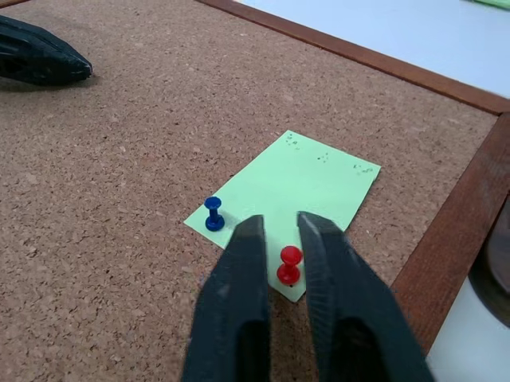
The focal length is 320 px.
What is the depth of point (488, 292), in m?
0.113
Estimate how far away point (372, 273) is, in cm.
7.1
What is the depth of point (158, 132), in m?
0.160
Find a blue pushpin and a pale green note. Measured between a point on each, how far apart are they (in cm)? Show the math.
Blue pushpin: pixel (212, 216), depth: about 12.0 cm
Pale green note: pixel (307, 174), depth: about 14.2 cm
Gap across the image: about 4.4 cm
Depth gap = 14.2 - 12.0 = 2.2 cm
Distance = sqrt(gap across the image^2 + depth gap^2) = sqrt(4.4^2 + 2.2^2) = 4.9 cm
